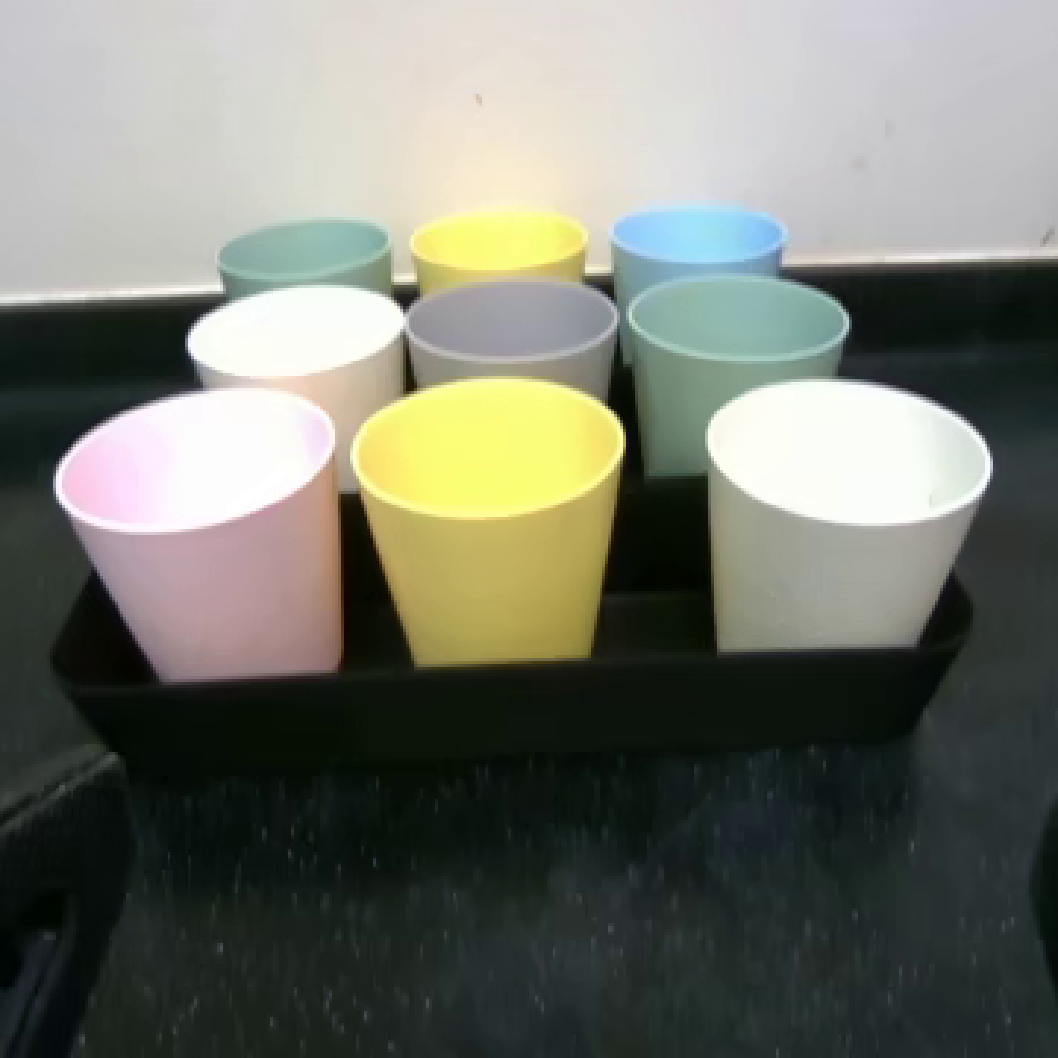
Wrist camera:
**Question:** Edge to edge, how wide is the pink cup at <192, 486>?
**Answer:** Roughly 67 millimeters

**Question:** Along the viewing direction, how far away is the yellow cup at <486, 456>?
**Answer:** Roughly 303 millimeters

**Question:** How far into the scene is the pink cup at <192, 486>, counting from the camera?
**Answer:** Roughly 299 millimeters

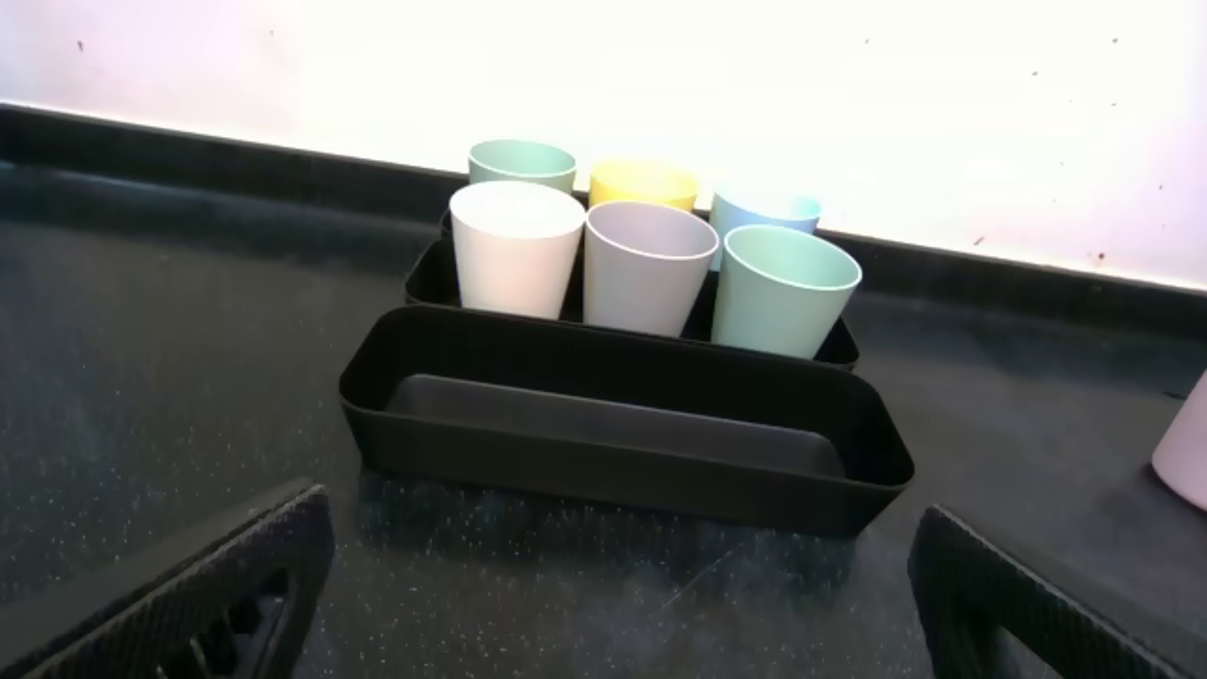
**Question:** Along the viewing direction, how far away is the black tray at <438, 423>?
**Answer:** Roughly 265 millimeters

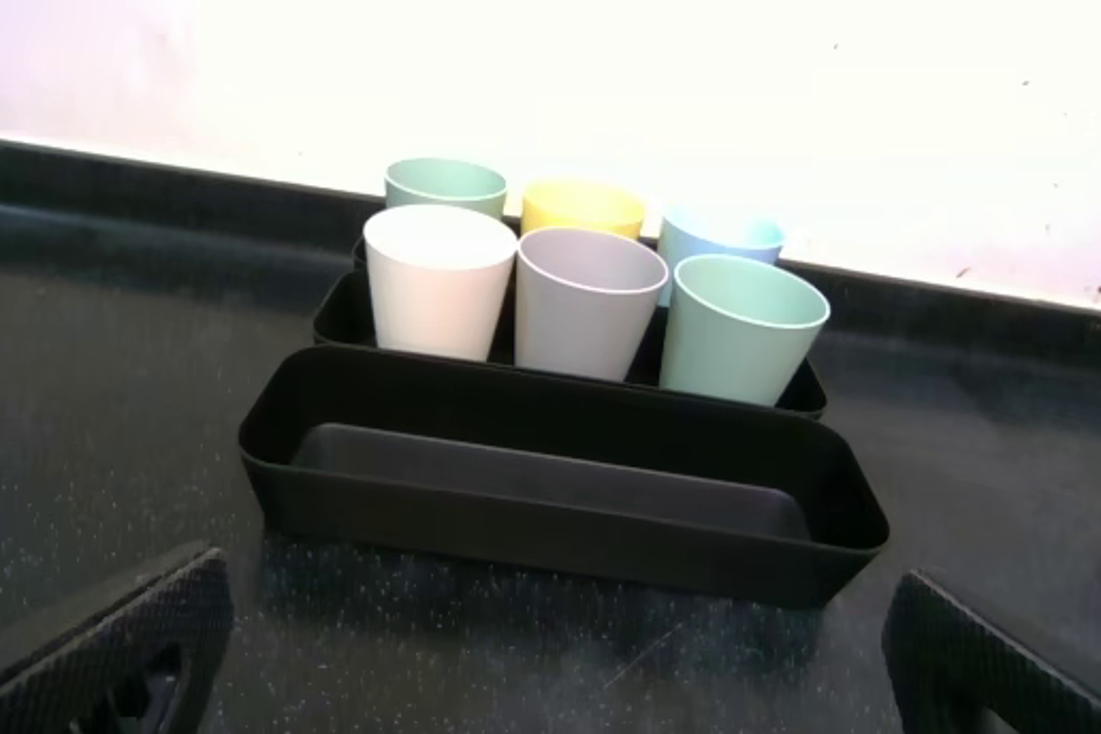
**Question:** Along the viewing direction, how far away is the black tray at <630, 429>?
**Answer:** Roughly 344 millimeters

